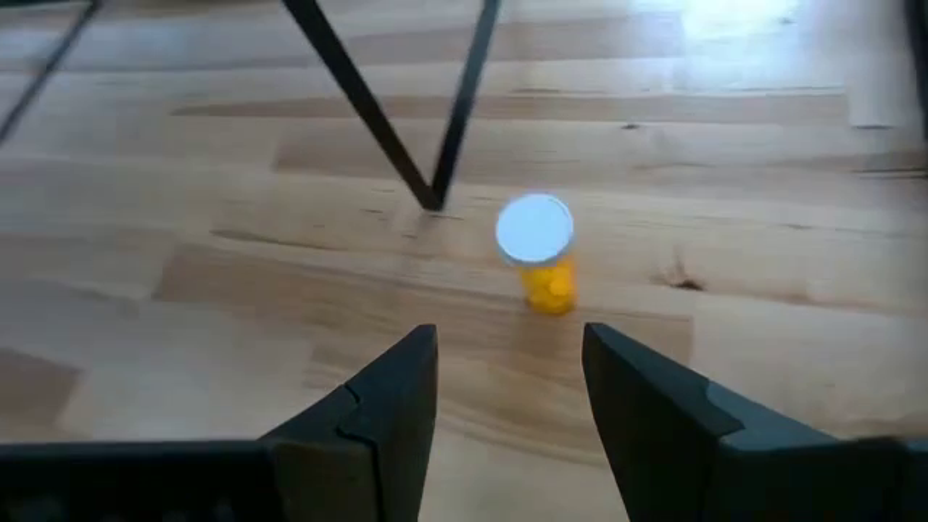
Input: Switching sharp focus from the orange bottle at (x=540, y=258) to the shelf leg at (x=435, y=197), should the focus distance move nearer or farther?
Output: Farther.
Input: Stretching a string straight from the camera to each, which of the shelf leg at (x=435, y=197) or the orange bottle at (x=540, y=258) needs more string?
Output: The shelf leg.
